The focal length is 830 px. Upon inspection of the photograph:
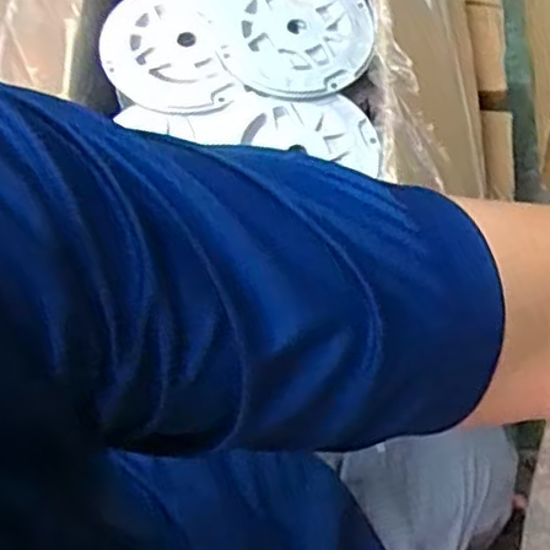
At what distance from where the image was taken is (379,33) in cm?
68.8

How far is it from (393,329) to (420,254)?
1.10 inches

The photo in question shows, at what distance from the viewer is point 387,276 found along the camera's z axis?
0.262 meters

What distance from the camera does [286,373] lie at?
0.850 feet

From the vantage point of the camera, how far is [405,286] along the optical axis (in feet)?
0.862

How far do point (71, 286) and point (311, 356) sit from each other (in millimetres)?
73

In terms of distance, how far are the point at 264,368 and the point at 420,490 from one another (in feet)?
1.356

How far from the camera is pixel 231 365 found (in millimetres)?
256

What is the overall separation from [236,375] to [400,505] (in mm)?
407

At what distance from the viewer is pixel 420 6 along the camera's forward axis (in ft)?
2.368

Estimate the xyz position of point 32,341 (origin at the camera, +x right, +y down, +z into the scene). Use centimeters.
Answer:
(-5.8, 1.6, 22.1)

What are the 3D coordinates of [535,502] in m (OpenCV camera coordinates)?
(0.301, 0.263, 0.946)

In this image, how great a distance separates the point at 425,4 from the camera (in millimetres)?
723

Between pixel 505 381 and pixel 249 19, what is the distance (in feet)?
1.670

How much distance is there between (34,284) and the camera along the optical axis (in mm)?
217

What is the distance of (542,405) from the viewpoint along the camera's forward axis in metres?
0.296

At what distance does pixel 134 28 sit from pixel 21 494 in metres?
0.541

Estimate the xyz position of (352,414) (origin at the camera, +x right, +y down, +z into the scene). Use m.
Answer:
(0.026, 0.044, 0.270)
